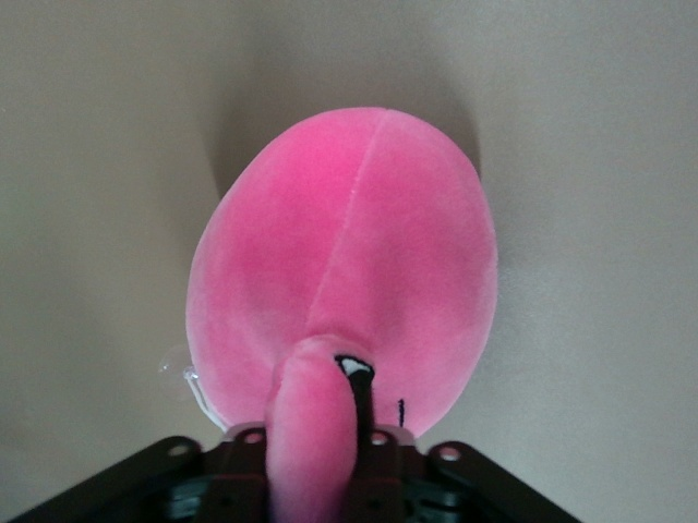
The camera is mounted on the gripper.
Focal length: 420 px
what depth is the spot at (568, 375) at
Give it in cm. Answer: approx. 27.7 centimetres
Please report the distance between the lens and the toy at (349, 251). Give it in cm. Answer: approx. 14.9 centimetres
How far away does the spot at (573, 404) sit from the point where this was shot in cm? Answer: approx. 28.8 centimetres
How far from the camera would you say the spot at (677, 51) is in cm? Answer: approx. 18.3 centimetres
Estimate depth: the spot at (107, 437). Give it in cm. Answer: approx. 44.1 centimetres
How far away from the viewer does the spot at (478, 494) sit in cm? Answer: approx. 9.7 centimetres
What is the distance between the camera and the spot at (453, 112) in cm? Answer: approx. 21.5 centimetres
